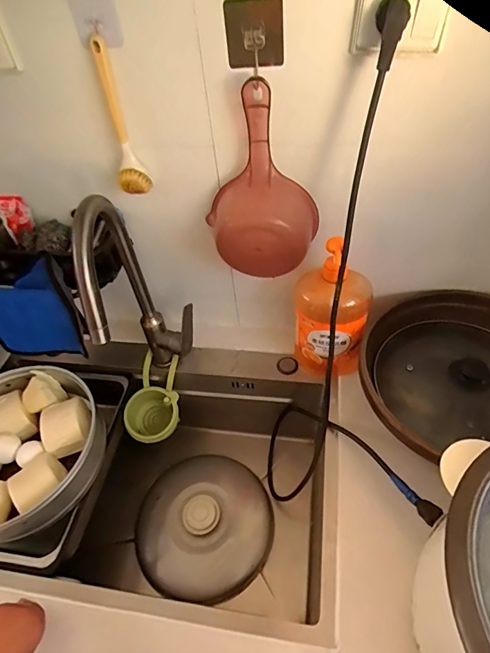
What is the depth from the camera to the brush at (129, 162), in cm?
55.1
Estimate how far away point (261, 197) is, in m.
0.525
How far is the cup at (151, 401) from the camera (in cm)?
78.8
